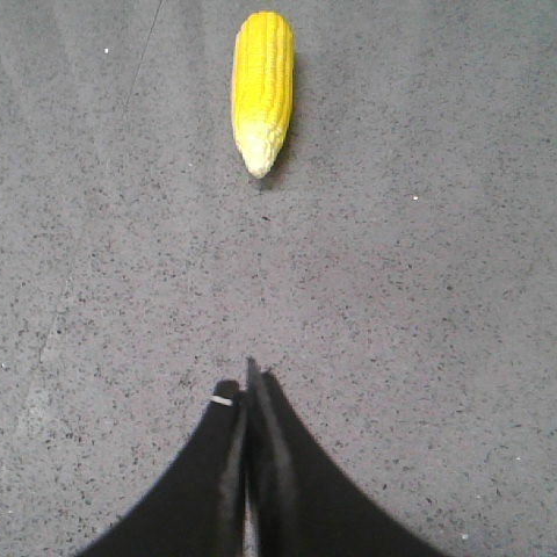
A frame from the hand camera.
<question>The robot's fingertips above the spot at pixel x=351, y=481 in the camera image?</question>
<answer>Yes.</answer>
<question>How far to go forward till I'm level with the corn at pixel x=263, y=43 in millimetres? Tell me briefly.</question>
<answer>About 389 mm.</answer>
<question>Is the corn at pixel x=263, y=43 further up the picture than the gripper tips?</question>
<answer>Yes.</answer>
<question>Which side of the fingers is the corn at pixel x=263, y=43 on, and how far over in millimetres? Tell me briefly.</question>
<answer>Roughly 14 mm right.</answer>
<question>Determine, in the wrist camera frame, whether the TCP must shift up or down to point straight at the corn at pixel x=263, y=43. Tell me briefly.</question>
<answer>Up, toward the corn at pixel x=263, y=43.</answer>
